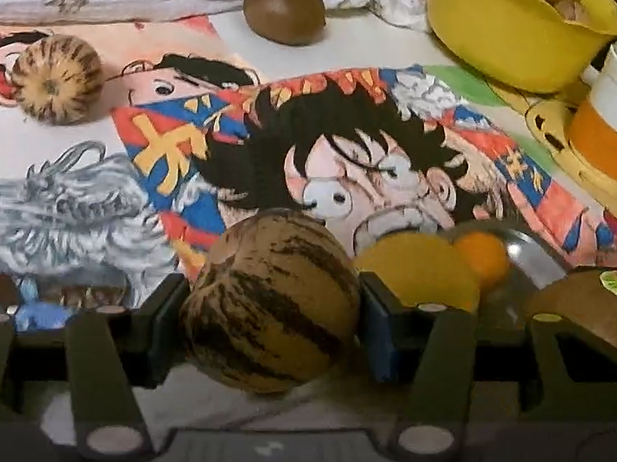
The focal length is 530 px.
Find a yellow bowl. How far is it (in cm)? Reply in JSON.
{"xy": [502, 30], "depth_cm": 40.2}
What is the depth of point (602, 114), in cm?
36.7
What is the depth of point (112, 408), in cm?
6.7
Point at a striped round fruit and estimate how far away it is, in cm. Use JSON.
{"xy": [271, 311], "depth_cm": 11.9}
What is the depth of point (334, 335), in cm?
12.2
